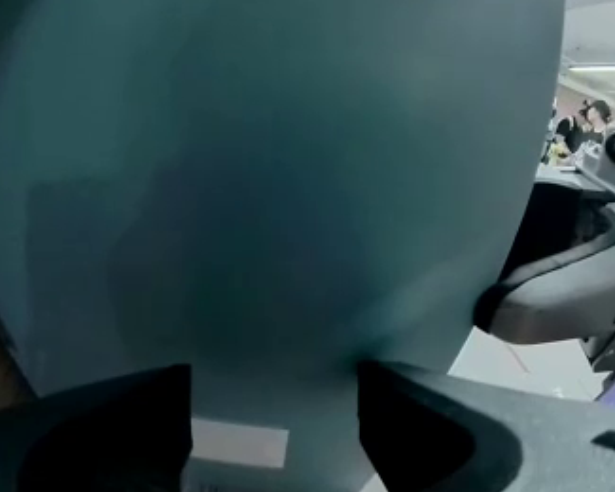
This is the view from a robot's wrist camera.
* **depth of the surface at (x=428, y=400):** 61 mm.
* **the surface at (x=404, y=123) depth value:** 63 mm.
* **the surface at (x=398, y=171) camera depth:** 68 mm.
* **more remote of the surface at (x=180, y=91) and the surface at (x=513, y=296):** The surface at (x=513, y=296).
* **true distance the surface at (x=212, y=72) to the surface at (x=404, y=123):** 46 mm.
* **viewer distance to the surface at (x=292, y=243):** 76 mm.
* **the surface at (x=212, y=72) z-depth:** 56 mm.
